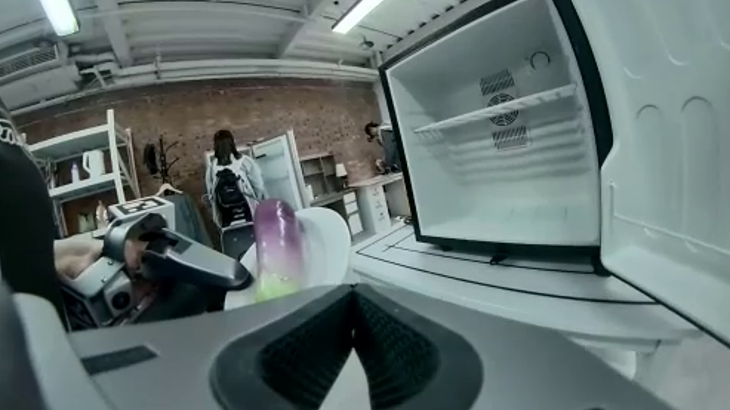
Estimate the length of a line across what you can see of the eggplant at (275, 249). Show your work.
Physical span ~ 3.7 cm
Opposite edges: (257, 250), (303, 249)
Span in pixels = sqrt((303 - 257)**2 + (250 - 249)**2) = 46 px
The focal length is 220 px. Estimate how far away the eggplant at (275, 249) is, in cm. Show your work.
Depth = focal length * physical span / span in pixels = 220 * 3.7 / 46 = 17.7 cm
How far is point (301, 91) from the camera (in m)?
3.26
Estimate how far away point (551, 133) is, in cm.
43.4
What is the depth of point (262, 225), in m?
0.19
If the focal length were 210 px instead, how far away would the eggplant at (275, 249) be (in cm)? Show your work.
Depth = focal length * physical span / span in pixels = 210 * 3.7 / 46 = 16.9 cm
